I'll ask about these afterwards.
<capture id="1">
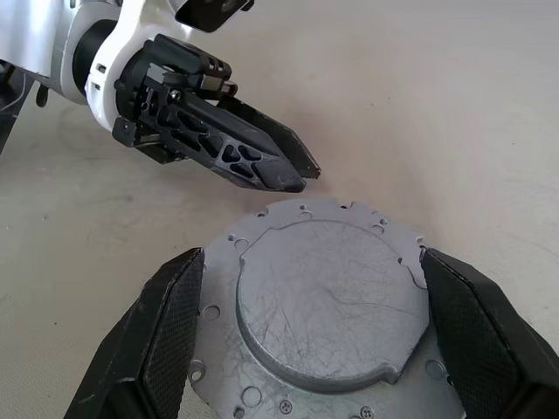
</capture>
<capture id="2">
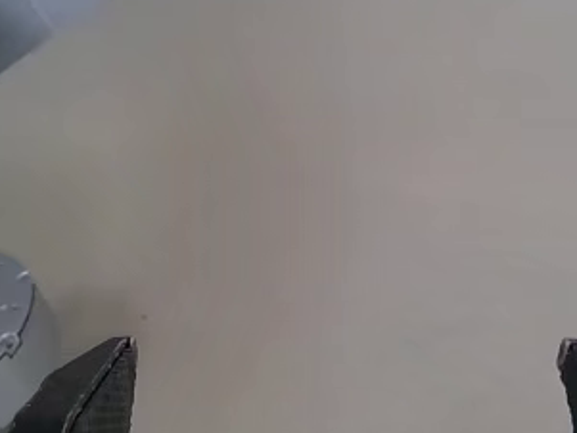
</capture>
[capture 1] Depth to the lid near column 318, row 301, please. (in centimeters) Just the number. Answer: 9.3
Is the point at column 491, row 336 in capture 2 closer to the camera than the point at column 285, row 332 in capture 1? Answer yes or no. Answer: no
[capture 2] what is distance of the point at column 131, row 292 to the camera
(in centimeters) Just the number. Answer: 34.5
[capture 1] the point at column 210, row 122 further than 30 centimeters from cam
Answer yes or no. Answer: no
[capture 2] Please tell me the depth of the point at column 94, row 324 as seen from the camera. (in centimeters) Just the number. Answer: 33.5
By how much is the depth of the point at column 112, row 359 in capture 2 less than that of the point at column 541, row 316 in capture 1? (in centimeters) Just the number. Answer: 4.5
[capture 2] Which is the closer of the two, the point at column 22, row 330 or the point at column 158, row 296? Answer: point at column 22, row 330
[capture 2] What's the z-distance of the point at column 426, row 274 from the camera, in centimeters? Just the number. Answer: 27.8
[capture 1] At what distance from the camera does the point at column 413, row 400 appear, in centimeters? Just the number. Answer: 7.9
